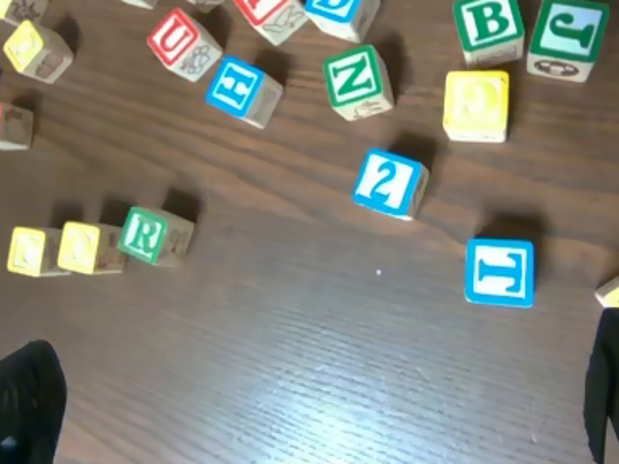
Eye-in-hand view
Query: Where should a robot be, right or left of the yellow cube at <474, 89>, to pull it away from the side edge of the picture it's nearest?
Result: Left.
Query: If a hook dragged the yellow cube at <474, 89> horizontally until it lined up with the picture's centre, would it move left or right?
Result: Left.
Query: If the blue-edged cube at <500, 259> slid a bit rightward in the camera's view, would the room between it and the gripper become smaller or larger?
Result: Larger.
